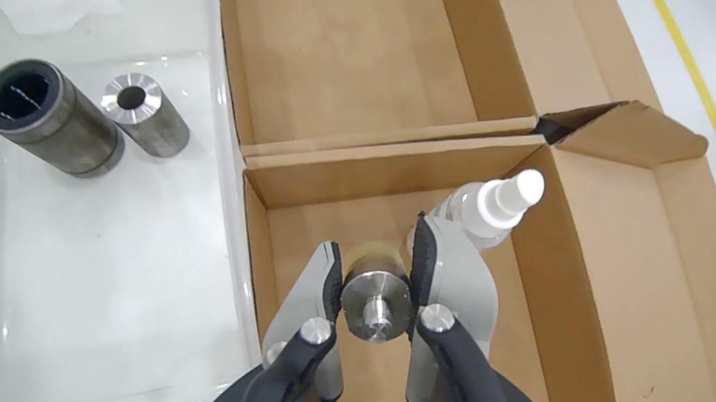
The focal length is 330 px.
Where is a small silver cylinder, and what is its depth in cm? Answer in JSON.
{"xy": [133, 100], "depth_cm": 21.8}
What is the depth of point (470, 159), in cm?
24.3
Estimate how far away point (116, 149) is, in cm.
24.2
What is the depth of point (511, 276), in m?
0.287
